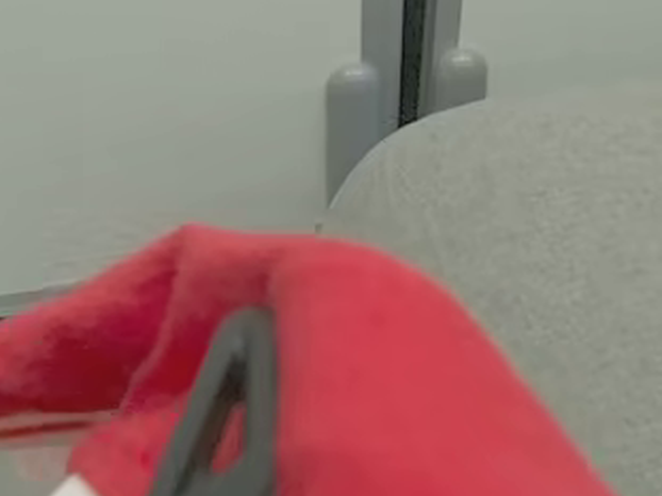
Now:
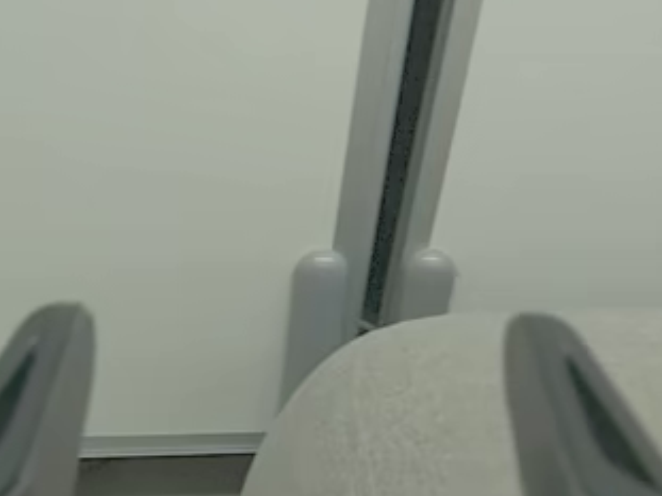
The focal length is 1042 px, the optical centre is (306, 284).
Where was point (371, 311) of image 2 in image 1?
[407, 115]
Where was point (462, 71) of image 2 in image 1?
out of view
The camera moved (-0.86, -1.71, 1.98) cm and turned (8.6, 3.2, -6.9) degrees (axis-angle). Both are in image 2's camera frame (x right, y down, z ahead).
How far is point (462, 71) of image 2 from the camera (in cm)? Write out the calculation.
Same point in image 1: out of view, so can't triangulate
Depth ≈ 67.8 cm
